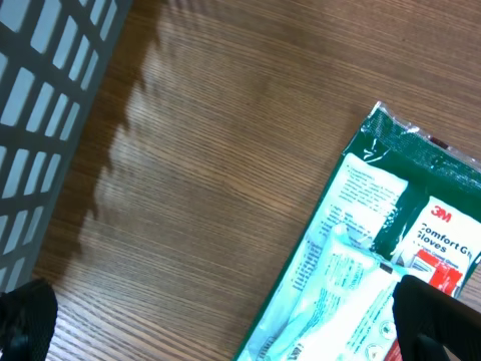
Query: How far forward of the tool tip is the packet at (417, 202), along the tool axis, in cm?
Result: 15.0 centimeters
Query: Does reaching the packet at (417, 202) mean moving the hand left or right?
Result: right
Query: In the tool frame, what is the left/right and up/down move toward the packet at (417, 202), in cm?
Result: 15.1 centimeters to the right, 5.4 centimeters down
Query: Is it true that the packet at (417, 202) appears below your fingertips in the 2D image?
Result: no
